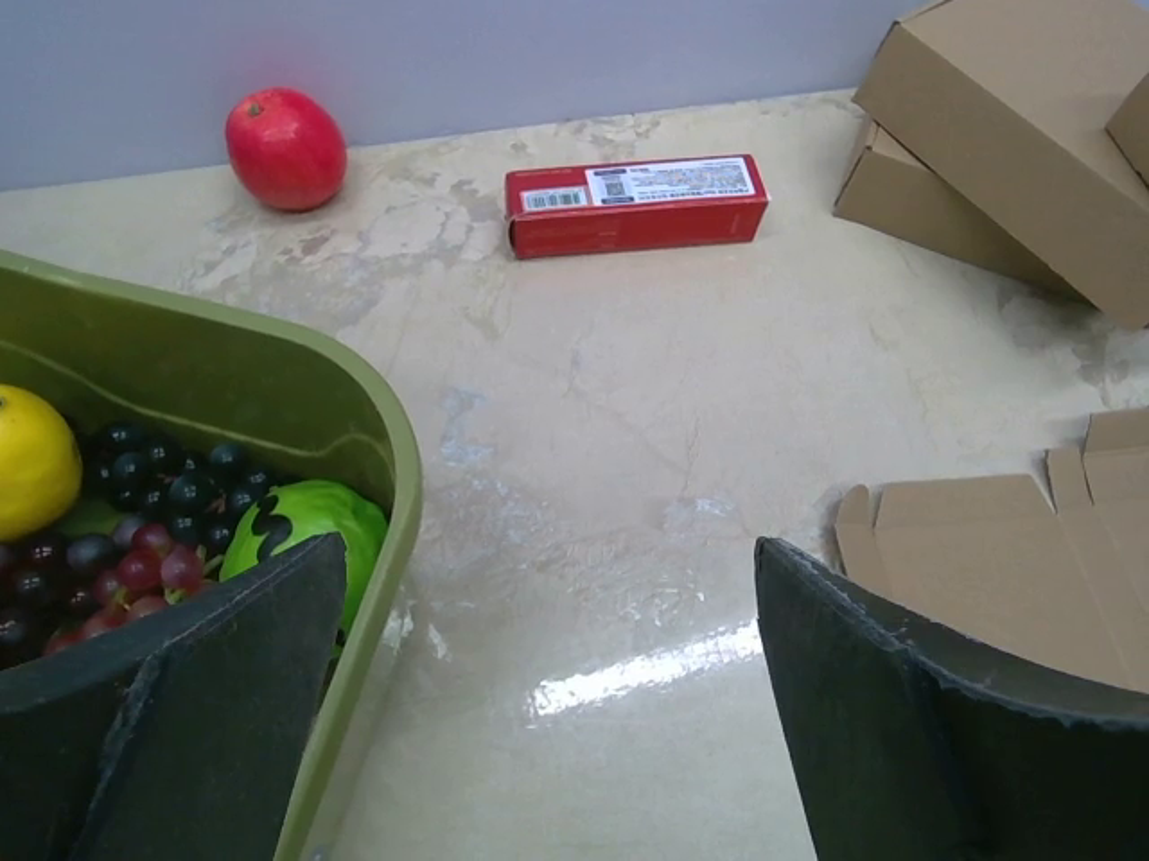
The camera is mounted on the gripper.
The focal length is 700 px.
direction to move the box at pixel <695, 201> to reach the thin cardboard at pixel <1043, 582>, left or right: right
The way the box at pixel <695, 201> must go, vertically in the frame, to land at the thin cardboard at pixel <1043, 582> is down.
